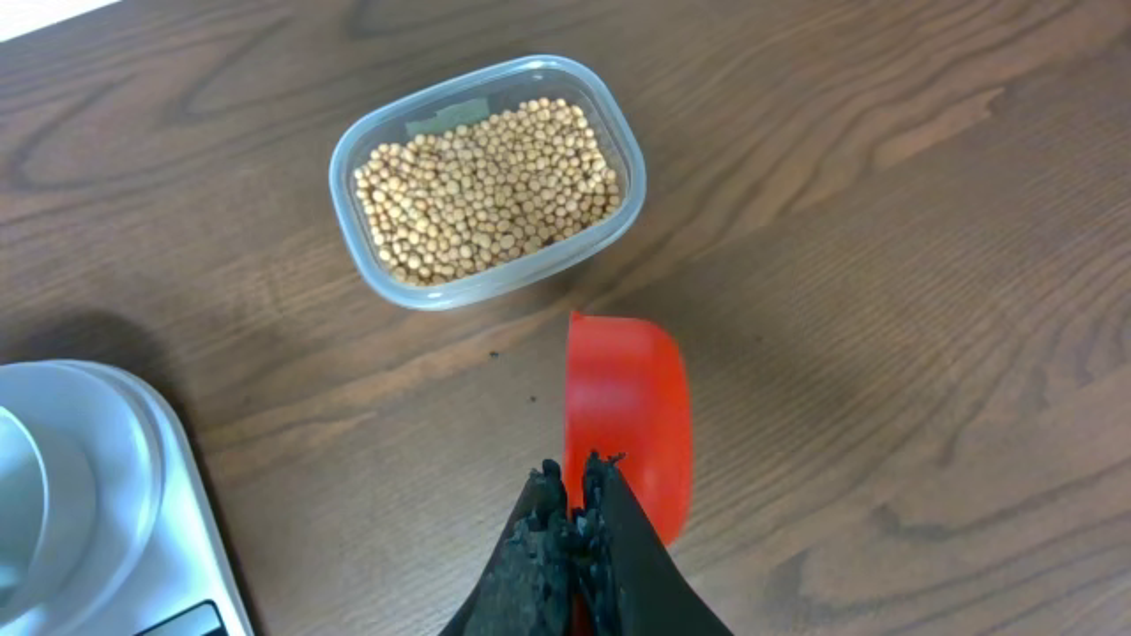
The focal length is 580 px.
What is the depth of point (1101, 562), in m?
0.331
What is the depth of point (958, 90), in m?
0.414
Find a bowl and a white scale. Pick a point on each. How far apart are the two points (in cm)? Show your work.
Bowl: pixel (488, 90), depth ≈ 32.2 cm
White scale: pixel (151, 583), depth ≈ 29.3 cm
Offset across the image ≈ 31.5 cm
Depth offset = 32.2 - 29.3 = 2.9 cm
Straight-line distance = √(offset across the image² + depth offset²) = √(31.5² + 2.9²) = 31.6 cm
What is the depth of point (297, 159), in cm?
38.0
